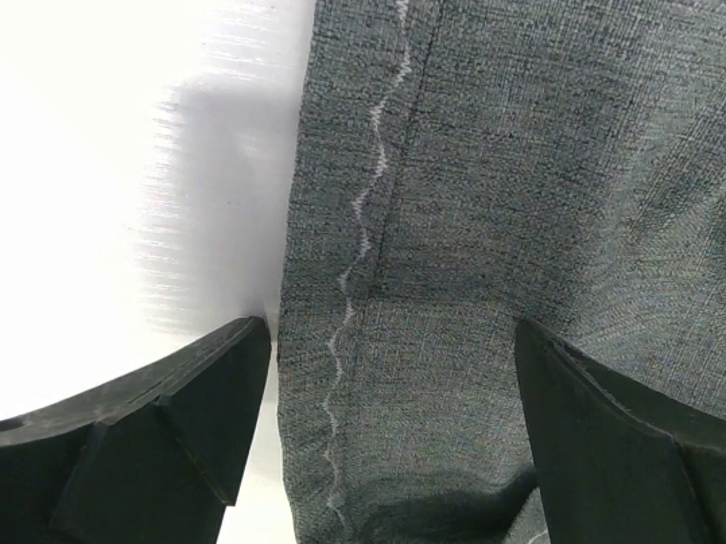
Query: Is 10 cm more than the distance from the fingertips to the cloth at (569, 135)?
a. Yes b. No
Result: a
